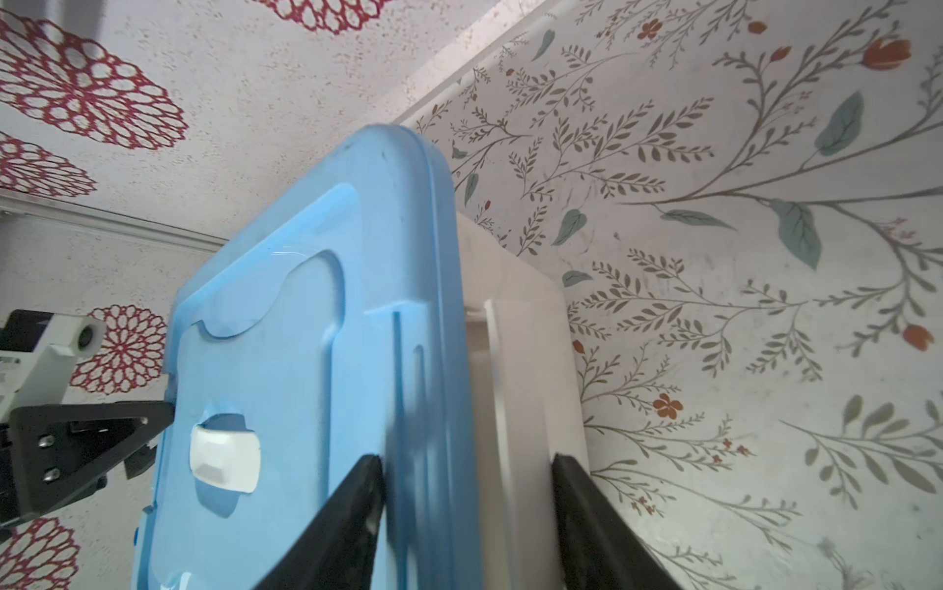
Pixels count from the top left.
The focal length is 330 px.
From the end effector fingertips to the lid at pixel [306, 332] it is 81 mm.
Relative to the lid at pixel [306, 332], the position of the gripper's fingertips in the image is lower.
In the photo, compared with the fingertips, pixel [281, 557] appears lower.
